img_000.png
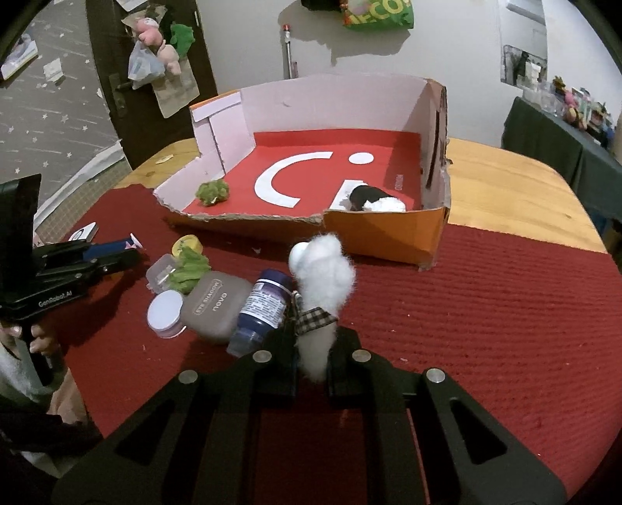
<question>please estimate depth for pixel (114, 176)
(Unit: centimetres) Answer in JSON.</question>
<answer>{"answer_cm": 79.6}</answer>
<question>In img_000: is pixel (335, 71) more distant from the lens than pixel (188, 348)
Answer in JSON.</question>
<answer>{"answer": true}</answer>
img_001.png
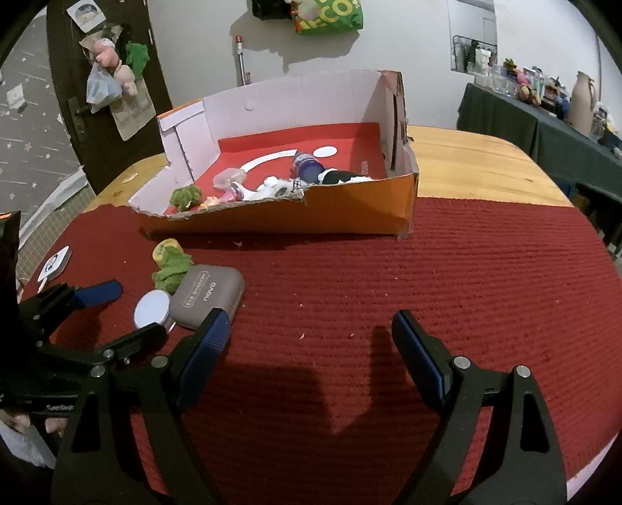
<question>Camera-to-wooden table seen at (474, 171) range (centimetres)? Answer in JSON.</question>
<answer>{"answer_cm": 24.2}</answer>
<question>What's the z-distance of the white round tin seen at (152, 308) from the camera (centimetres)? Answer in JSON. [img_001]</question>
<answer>{"answer_cm": 14.5}</answer>
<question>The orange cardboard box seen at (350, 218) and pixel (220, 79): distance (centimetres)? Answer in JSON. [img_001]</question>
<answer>{"answer_cm": 153.4}</answer>
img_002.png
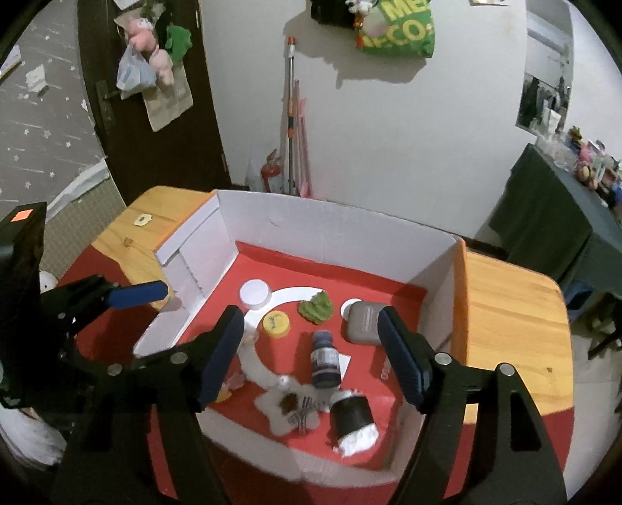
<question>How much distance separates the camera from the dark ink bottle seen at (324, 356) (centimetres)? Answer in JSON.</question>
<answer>{"answer_cm": 22.0}</answer>
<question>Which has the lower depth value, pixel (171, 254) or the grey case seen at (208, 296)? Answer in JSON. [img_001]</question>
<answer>{"answer": "grey case seen at (208, 296)"}</answer>
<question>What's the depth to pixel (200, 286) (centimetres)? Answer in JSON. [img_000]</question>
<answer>{"answer_cm": 15.4}</answer>
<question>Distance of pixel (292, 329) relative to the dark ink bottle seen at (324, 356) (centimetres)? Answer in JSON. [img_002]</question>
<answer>{"answer_cm": 6.4}</answer>
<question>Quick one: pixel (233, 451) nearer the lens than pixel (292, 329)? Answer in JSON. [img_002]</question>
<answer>{"answer": true}</answer>
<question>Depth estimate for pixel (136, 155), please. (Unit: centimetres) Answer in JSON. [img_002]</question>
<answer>{"answer_cm": 85.9}</answer>
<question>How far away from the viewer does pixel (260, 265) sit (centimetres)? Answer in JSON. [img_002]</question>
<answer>{"answer_cm": 34.0}</answer>
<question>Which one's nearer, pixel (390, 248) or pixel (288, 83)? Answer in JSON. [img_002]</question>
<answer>{"answer": "pixel (390, 248)"}</answer>
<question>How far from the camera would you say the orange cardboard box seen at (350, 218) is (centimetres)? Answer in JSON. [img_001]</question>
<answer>{"answer_cm": 16.6}</answer>
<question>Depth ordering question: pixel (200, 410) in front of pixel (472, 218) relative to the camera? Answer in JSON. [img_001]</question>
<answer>{"answer": true}</answer>
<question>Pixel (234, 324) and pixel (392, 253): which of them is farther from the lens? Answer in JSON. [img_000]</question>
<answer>{"answer": "pixel (392, 253)"}</answer>
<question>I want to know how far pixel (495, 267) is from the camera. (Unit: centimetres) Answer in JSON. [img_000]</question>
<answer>{"answer_cm": 14.8}</answer>
